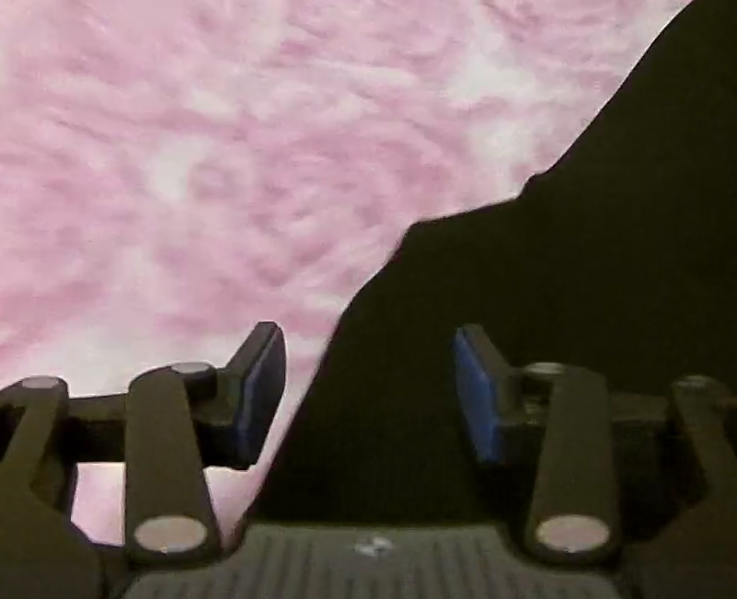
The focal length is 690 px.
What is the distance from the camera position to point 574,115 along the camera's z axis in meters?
0.286

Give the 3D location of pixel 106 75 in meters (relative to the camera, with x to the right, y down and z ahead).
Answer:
(-0.105, -0.087, 0.257)

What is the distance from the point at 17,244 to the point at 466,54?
202 millimetres

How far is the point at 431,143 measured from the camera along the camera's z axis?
264mm

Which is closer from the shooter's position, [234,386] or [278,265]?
[234,386]

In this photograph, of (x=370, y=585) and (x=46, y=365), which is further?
(x=46, y=365)

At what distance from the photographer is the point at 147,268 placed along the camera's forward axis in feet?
0.719

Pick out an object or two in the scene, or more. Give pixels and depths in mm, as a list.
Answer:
- pink floral blanket (66, 47): 261 mm

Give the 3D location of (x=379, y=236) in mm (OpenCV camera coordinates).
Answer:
(4, -21, 239)

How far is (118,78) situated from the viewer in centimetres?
25.7

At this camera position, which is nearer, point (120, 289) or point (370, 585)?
point (370, 585)

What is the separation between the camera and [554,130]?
0.912 feet

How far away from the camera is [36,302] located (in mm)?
204

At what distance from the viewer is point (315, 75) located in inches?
10.78

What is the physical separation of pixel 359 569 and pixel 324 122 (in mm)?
219

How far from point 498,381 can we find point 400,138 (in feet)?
0.544

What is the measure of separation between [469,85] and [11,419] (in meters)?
0.241

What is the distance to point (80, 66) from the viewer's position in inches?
10.11
